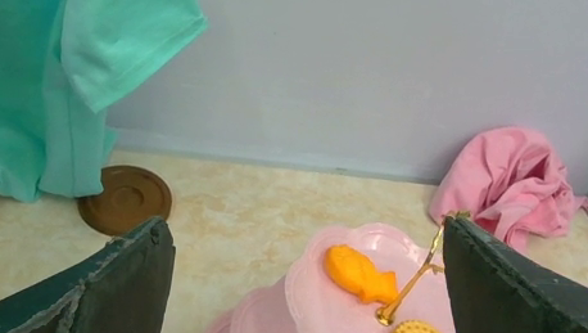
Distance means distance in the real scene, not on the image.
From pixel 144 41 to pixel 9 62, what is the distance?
166 millimetres

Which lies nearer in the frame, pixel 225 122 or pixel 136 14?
pixel 136 14

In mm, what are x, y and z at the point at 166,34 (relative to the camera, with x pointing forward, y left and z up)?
(460, 106, 109)

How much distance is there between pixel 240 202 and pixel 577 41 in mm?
522

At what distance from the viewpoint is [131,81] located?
45.2 cm

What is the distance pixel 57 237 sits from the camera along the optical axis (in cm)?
62.0

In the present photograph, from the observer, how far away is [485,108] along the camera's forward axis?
2.725ft

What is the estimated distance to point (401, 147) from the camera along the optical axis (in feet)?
2.820

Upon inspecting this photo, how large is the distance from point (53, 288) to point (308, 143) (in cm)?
73.7

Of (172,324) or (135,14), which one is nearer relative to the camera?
(135,14)

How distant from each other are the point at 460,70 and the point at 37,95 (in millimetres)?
543

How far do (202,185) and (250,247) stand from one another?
11.3 centimetres

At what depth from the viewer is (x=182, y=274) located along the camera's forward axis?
62.6cm

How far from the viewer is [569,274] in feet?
2.641

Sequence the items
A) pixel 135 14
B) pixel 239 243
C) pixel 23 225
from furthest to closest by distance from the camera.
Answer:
pixel 239 243 → pixel 23 225 → pixel 135 14

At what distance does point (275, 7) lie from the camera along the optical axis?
68.0 centimetres

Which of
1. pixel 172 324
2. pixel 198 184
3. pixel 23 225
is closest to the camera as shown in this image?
pixel 172 324

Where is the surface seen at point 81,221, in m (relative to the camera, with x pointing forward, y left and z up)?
(0.642, 0.244, -0.063)

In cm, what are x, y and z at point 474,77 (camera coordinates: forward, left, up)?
(79.1, -26.0, 12.8)

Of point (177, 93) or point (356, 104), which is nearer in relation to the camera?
point (177, 93)

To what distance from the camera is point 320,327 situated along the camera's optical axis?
0.375m

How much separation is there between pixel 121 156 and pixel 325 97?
288 millimetres

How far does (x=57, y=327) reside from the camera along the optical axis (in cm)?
8.3
